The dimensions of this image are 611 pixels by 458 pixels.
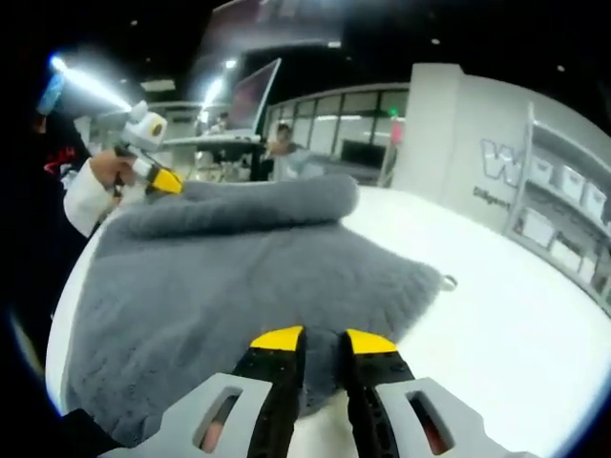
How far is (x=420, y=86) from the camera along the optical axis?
190.2 cm

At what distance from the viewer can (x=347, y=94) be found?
3445 millimetres

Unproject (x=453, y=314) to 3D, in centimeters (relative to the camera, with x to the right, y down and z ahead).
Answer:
(13.6, 7.7, 15.9)

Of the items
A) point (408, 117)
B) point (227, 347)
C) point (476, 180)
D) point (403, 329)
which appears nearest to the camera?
point (227, 347)

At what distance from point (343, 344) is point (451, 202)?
8.566 ft

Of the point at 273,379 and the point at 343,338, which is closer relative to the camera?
the point at 273,379

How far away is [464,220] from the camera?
0.669 m

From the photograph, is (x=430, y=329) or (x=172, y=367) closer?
(x=172, y=367)

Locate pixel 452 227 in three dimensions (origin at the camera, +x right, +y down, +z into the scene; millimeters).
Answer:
(400, -30, 507)

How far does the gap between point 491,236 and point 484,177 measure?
182.5cm

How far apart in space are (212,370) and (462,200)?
104.36 inches

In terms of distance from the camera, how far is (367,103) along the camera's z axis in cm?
320.3

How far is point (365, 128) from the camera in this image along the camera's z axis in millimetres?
3380

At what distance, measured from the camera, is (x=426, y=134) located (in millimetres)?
2078

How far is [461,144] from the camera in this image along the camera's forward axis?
180.8 centimetres

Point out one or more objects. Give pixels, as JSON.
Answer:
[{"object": "table", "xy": [516, 353]}]

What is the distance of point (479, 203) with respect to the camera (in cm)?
178.7

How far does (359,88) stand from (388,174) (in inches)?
82.63
